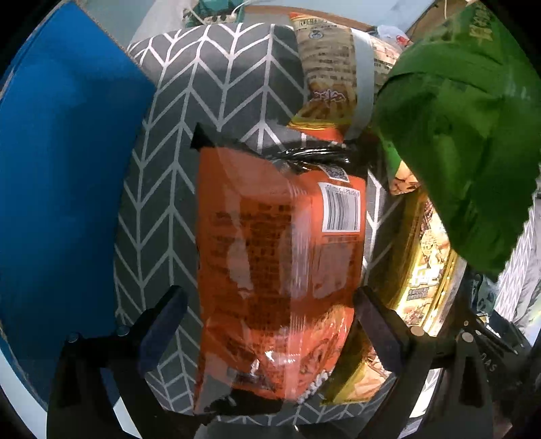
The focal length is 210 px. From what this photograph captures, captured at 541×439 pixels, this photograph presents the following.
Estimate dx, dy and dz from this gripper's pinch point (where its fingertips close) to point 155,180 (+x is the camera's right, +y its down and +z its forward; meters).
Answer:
(-0.073, -0.065, -0.013)

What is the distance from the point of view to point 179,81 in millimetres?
106

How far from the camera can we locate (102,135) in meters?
0.098

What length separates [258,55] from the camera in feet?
0.345

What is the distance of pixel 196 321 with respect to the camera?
5.06 inches

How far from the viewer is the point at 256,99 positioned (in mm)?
109

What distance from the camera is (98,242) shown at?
4.71 inches

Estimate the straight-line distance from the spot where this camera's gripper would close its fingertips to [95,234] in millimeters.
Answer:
136

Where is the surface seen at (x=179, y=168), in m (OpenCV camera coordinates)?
(-0.055, -0.036, 0.115)

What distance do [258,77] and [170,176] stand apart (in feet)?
0.279

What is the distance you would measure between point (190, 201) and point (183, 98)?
0.230ft

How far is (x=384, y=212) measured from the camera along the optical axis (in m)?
0.117

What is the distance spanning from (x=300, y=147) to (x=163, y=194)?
8.9 centimetres

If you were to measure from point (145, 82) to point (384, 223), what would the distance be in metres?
0.198

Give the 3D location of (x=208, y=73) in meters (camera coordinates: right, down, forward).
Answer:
(-0.041, -0.104, 0.106)

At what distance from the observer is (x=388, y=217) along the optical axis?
118 millimetres

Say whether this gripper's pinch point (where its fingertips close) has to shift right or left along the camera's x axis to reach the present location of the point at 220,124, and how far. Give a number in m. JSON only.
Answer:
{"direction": "left", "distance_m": 0.029}

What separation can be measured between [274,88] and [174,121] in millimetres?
67

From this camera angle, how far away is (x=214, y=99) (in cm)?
10.9

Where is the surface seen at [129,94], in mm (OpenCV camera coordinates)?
(-104, -100, 104)

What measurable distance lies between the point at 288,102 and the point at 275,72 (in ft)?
0.084
